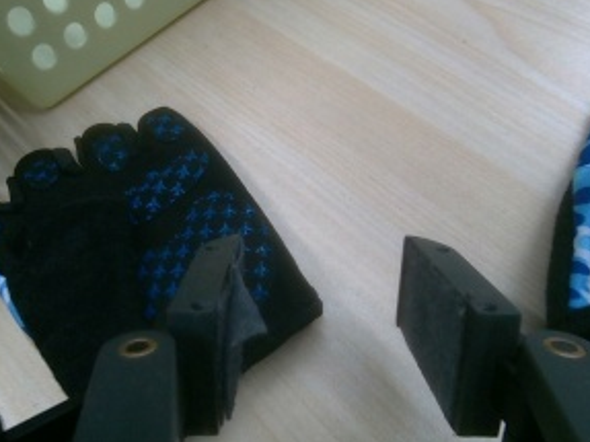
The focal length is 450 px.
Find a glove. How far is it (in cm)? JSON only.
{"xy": [83, 247], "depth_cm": 14.2}
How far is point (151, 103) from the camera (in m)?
0.19
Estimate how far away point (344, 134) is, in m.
0.17
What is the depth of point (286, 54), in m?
0.20
